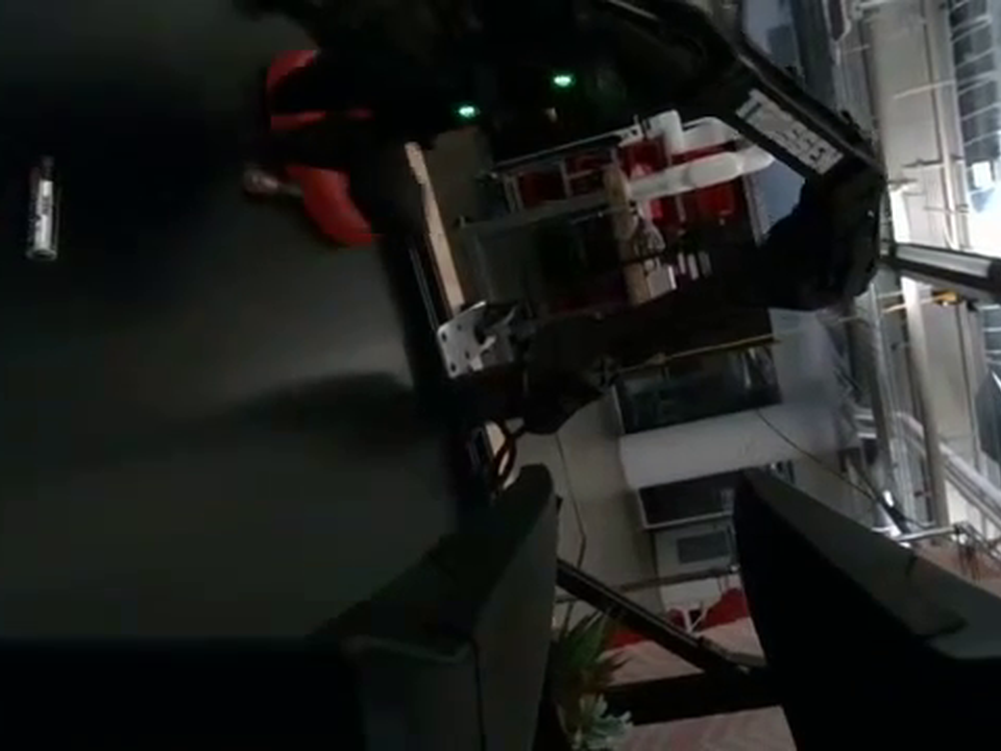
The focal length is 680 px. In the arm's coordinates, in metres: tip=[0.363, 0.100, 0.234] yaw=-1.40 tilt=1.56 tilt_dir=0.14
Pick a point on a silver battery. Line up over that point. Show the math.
Silver battery: pixel (40, 251)
Where the gripper would land: left of the image
Error right in the image ≈ -0.066 m (as if seen from straight overhead; perspective puts the point's pixel right of the landing spot)
Error up in the image ≈ 0.168 m
Image right, in the arm's axes = (cos(yaw), sin(yaw)) = (cos(-1.40), sin(-1.40)) = (0.170, -0.985)
Image up, in the arm's axes = (-sin(yaw), cos(yaw)) = (0.985, 0.170)
Move = error right × image right + error up × image up = -0.066 × (0.170, -0.985) + 0.168 × (0.985, 0.170) = (0.154, 0.094) m
Target = tip + move = (0.363, 0.100) + (0.154, 0.094) = (0.517, 0.194) m
Length of the move = √(0.154² + 0.094²) = 0.180 m
Already lined up (within 0.02 m)? 0.180 ≥ 0.02, so no
